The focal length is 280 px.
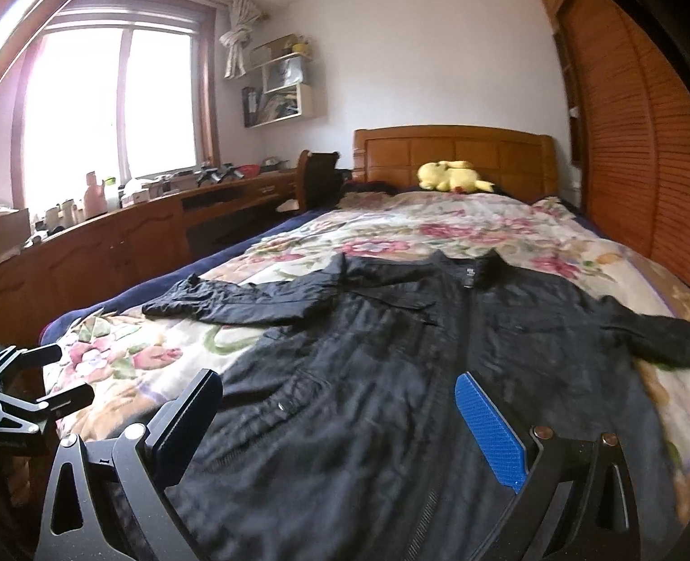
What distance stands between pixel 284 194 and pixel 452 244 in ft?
4.71

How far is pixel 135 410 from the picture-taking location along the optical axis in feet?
0.72

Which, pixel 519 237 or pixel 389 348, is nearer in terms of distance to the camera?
pixel 389 348

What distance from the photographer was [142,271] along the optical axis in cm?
100.1

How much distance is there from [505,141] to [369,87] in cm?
103.4

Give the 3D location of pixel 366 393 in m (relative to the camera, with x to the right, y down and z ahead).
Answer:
(0.022, 0.112, 0.263)

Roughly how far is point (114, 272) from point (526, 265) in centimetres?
143.1

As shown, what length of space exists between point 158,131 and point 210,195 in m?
0.72

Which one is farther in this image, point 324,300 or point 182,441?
point 324,300

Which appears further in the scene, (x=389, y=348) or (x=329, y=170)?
(x=329, y=170)

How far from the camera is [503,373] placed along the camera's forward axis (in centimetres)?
27.0

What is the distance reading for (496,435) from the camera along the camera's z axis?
70 millimetres

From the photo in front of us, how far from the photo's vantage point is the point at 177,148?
60.05 inches

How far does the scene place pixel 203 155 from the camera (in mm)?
1709

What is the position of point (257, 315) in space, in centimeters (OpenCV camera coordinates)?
(-14.0, 5.5, 42.9)

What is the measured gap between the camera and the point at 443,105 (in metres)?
1.56

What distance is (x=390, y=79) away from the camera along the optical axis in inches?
63.40
